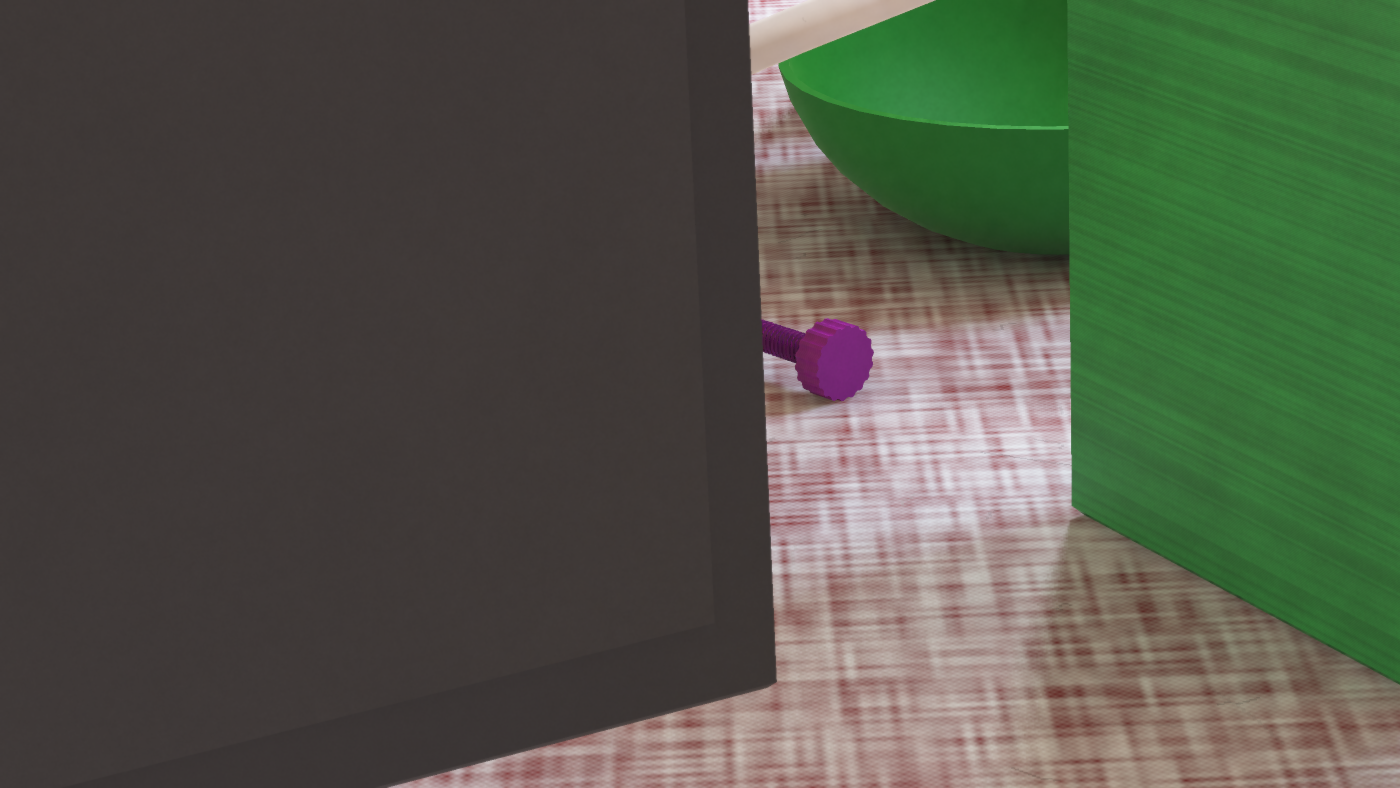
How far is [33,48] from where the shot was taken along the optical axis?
38.4cm

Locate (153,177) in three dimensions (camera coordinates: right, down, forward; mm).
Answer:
(-63, -25, 395)

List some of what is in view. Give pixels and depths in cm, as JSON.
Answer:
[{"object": "bolt", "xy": [823, 356], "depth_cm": 83.6}]

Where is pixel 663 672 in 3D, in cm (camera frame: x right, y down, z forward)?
(-0.5, 3.6, 44.7)

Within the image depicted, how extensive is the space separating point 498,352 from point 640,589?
0.04 metres

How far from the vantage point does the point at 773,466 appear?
806mm

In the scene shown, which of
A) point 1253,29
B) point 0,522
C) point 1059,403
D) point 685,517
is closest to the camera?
point 0,522

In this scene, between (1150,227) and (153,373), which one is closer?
(153,373)

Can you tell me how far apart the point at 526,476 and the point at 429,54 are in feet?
0.18

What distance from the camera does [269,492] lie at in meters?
0.41

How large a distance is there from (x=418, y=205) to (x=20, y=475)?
2.23 inches

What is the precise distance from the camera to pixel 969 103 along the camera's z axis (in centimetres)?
102.2

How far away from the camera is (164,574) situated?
410mm

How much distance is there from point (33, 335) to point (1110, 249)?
37.9cm

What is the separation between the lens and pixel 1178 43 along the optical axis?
0.70 meters

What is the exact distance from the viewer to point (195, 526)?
16.14 inches

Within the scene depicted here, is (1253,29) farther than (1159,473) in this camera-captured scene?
No

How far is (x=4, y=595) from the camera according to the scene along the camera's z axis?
0.40m
